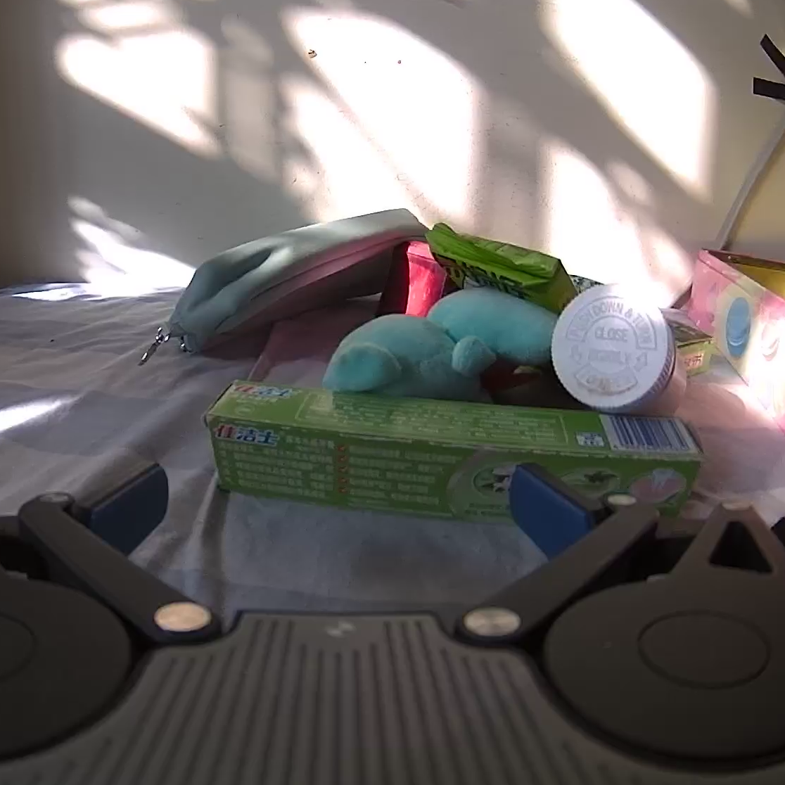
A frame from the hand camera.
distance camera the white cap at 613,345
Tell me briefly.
Seen from the camera, the white cap at 613,345 lies at a depth of 185 mm.

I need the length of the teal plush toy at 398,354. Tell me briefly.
Tip to tip, the teal plush toy at 398,354 measures about 67 mm.

